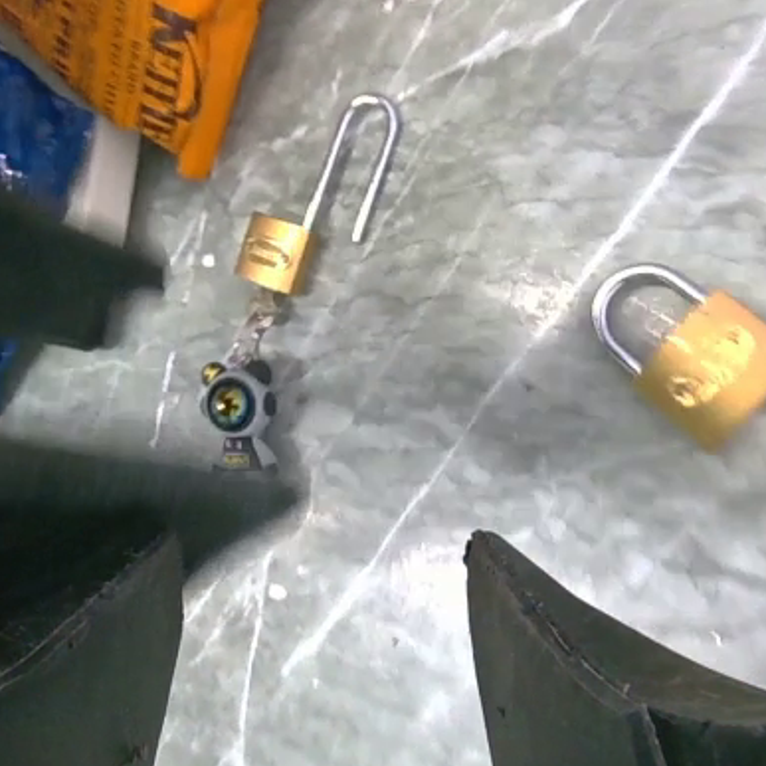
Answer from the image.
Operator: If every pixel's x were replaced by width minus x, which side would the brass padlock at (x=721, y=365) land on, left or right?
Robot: left
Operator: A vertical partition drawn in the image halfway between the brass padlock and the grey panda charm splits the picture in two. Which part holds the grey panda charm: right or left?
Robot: left
